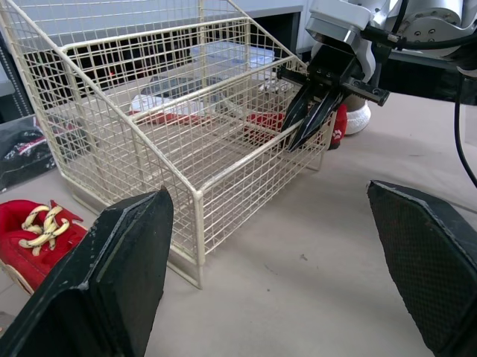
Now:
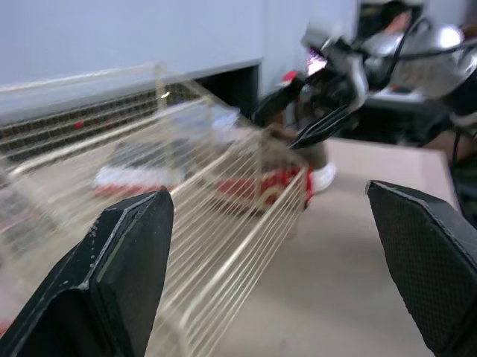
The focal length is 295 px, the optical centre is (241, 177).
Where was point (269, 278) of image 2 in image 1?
[289, 201]
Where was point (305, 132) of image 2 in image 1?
moved
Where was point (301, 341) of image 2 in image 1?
[313, 252]
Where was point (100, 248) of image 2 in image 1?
on the gripper
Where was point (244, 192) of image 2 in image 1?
[274, 124]
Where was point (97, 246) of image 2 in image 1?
on the gripper
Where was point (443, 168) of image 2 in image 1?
out of view
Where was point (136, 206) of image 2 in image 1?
on the gripper
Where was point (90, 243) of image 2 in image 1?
on the gripper
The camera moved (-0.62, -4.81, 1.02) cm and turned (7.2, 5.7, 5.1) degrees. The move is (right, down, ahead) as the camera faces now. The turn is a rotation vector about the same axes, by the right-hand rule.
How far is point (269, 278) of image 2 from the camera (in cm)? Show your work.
In image 1: (289, 201)
Lens distortion: small
Corrected for the turn = (289, 201) rotated by (-7.2, -5.7, -5.1) degrees = (263, 235)
Parallax in y = 235 - 278 = -43 px
Pixels from centre = 235 - 177 = 58 px
Depth = (focal length * move down - pixels from centre * move ahead) / parallax = (295 * (-4.81) - 58 * 1.02) / (-43) = (-1418.95 - 59.16) / (-43) = -1478.11 / (-43) = 34.4 cm
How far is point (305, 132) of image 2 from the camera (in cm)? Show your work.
In image 1: it moved, so can't triangulate
Depth ~ 31.0 cm
